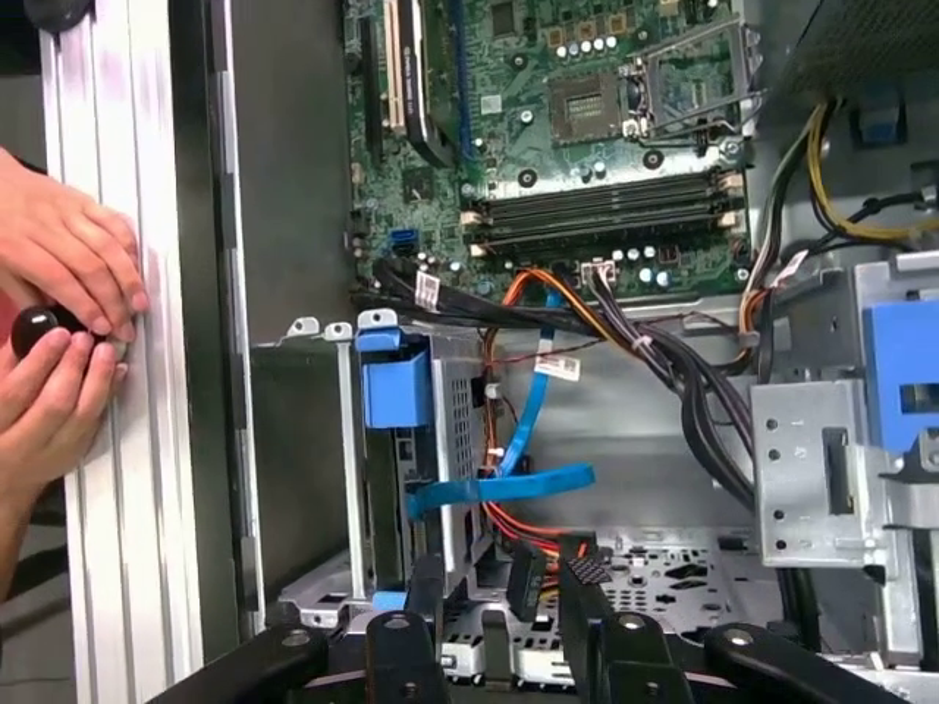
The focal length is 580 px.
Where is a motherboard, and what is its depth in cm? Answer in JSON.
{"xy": [559, 135], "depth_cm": 35.8}
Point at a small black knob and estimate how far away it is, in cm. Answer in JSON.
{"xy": [40, 319], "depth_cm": 43.2}
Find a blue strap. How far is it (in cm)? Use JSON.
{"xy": [572, 477], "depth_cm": 21.5}
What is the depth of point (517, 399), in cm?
36.8
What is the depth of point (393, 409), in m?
0.24
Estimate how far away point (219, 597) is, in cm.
23.9
